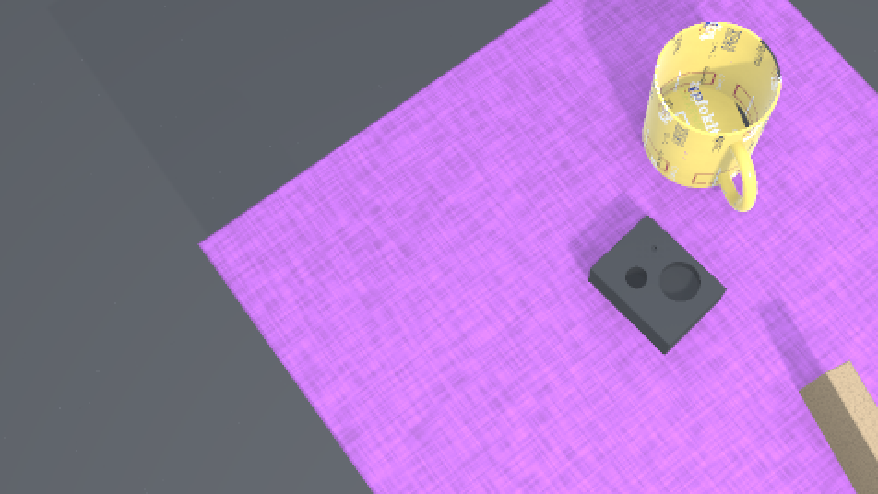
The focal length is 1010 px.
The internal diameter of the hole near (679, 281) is 3.0 cm.
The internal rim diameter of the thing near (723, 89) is 8.4 cm.
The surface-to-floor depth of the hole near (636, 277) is 1.9 cm.
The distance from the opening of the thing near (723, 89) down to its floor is 9.9 cm.
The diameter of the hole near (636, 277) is 1.6 cm.
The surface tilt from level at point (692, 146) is 90°.
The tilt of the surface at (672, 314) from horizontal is 0°.
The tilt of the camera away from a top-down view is 18°.
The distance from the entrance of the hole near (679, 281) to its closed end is 1.2 cm.
